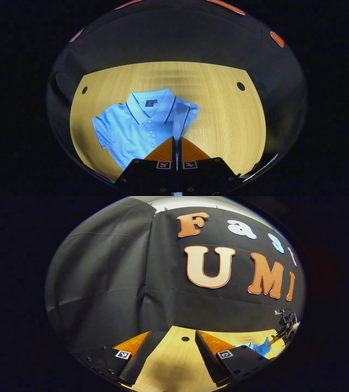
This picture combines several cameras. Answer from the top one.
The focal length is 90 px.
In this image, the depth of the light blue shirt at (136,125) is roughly 25 centimetres.
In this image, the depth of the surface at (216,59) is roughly 37 centimetres.
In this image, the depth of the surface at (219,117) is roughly 28 centimetres.
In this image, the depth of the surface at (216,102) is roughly 31 centimetres.
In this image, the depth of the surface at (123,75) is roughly 34 centimetres.
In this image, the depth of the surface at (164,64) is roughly 38 centimetres.
